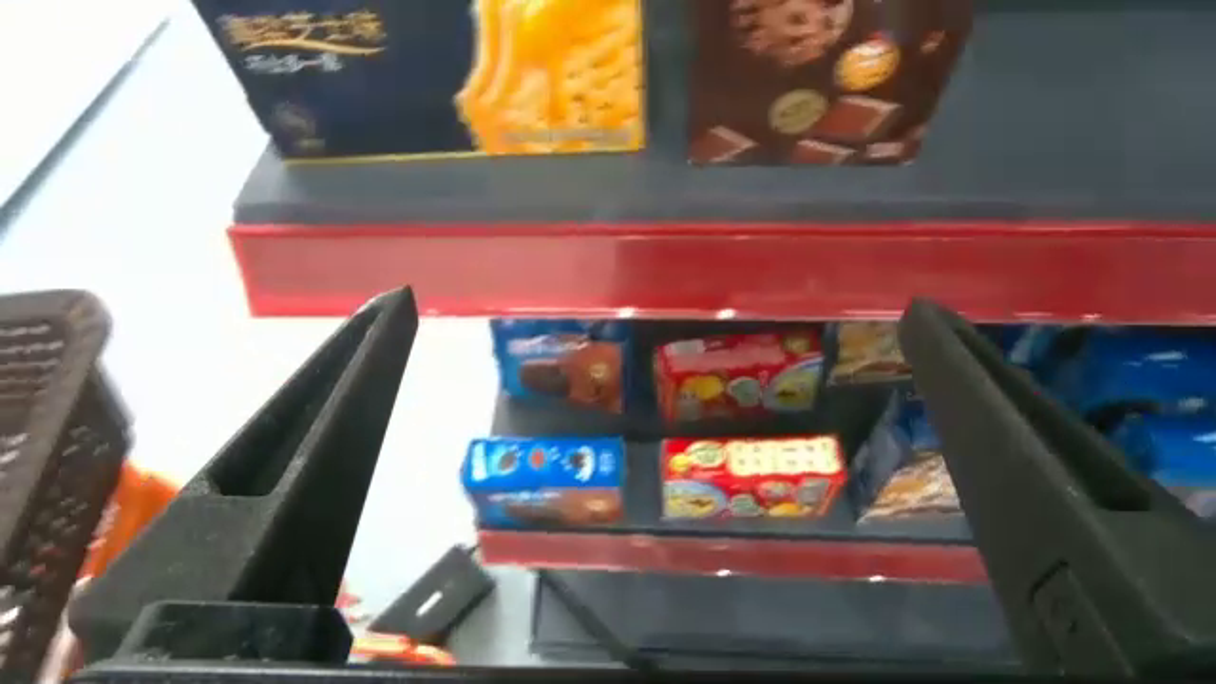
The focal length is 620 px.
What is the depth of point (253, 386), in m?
1.405
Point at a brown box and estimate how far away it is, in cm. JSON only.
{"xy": [827, 78], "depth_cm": 21.8}
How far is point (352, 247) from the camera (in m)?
0.261
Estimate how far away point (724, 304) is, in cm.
26.4
